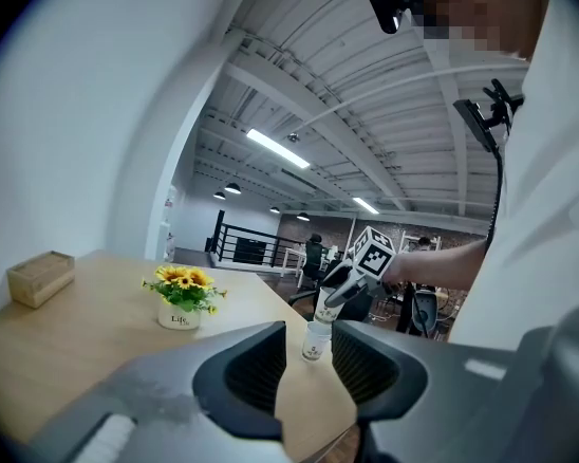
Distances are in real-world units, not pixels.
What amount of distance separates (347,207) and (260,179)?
2819mm

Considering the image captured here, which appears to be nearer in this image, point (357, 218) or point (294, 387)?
point (294, 387)

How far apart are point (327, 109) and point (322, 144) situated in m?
1.021

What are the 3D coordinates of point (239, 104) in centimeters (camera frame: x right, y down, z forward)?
(-86.3, -212.4, 225.0)

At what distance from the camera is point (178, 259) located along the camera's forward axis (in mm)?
3059

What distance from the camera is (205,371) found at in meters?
0.048

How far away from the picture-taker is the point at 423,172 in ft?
7.995

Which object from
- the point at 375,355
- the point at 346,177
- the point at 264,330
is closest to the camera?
the point at 375,355

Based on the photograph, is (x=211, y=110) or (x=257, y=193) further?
(x=257, y=193)

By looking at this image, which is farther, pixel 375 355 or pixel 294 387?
pixel 294 387

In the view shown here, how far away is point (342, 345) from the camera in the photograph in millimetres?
87

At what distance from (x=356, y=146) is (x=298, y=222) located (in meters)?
3.551

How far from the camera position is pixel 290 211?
531.1 cm

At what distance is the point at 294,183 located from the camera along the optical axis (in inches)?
178.99

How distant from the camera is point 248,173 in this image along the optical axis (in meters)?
4.569

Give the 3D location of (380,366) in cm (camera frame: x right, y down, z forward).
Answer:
(4.2, 6.3, 5.3)

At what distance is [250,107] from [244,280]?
109.51 inches

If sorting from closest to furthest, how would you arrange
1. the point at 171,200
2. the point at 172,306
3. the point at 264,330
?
the point at 264,330 < the point at 172,306 < the point at 171,200

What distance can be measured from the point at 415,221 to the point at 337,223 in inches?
91.78

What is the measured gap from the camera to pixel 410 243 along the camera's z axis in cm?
350.0

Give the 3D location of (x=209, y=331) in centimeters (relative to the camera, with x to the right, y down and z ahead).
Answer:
(-23.4, 28.3, 39.0)

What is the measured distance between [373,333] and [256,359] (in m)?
0.068

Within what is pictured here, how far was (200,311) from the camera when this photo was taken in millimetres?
391
